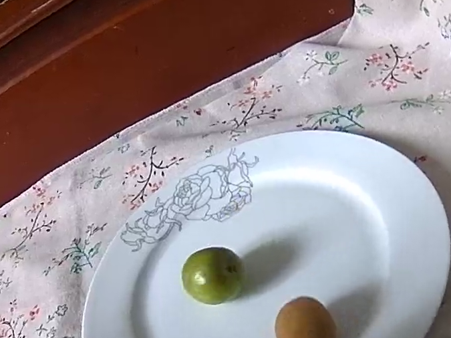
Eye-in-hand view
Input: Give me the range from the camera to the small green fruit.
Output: 241 mm.
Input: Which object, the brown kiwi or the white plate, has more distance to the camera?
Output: The white plate.
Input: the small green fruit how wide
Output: 32 mm.
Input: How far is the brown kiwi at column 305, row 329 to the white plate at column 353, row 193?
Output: 97 mm.
